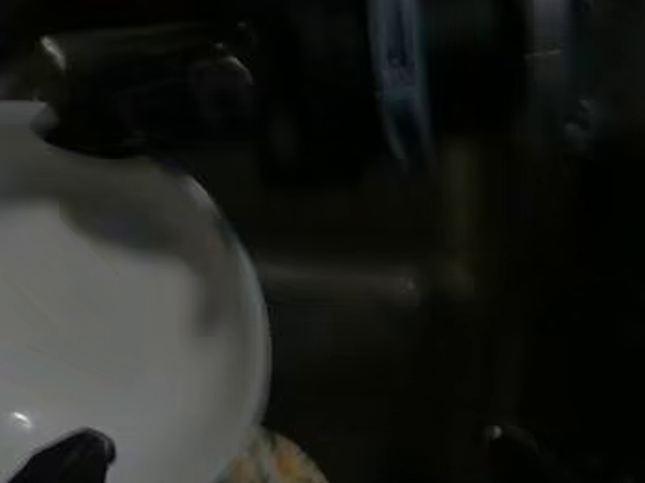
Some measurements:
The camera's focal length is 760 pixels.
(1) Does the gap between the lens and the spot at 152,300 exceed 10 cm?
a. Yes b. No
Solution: a. Yes
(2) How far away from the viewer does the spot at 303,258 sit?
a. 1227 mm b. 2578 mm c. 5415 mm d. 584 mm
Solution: d. 584 mm
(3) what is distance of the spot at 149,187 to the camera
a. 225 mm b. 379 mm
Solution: a. 225 mm
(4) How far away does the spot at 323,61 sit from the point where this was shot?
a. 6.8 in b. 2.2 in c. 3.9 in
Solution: a. 6.8 in
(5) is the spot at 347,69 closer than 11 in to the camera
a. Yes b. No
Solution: a. Yes
